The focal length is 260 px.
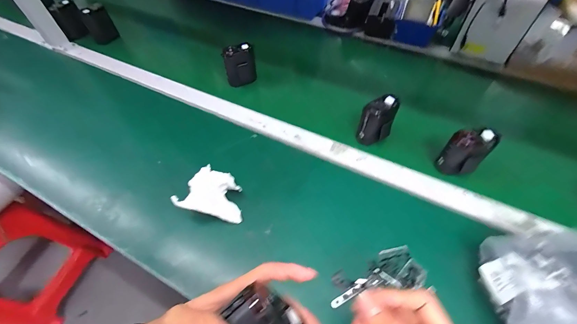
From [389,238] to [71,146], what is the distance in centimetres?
88.7

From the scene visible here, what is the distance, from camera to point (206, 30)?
84.0cm

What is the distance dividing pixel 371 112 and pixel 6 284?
1391 mm

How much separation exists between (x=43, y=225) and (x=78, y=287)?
0.305 meters

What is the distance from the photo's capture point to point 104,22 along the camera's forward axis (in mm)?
625

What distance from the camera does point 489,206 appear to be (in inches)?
16.53

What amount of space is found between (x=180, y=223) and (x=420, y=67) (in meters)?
0.918

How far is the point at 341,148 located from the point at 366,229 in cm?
15.4

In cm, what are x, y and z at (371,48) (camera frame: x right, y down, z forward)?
(26.0, -35.6, 82.7)

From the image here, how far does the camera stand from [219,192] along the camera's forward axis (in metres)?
0.407

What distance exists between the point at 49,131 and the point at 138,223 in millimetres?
370

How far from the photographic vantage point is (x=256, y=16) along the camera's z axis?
82.5 cm

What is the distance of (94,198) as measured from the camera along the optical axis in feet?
2.723

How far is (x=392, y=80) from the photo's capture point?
33.40 inches

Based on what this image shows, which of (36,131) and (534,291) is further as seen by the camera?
(36,131)

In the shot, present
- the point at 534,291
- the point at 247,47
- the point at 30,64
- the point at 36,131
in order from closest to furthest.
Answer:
the point at 534,291 < the point at 247,47 < the point at 30,64 < the point at 36,131

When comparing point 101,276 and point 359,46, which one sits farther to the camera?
point 101,276

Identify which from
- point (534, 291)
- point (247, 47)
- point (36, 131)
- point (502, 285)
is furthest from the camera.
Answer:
point (36, 131)

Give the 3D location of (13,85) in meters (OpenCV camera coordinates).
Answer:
(-0.710, -0.198, 0.679)

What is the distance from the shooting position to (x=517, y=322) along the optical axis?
0.280 meters

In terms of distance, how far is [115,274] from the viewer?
1.036m

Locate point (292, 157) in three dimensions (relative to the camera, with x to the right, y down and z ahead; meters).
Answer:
(0.007, -0.008, 0.491)

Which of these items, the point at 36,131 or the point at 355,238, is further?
the point at 36,131
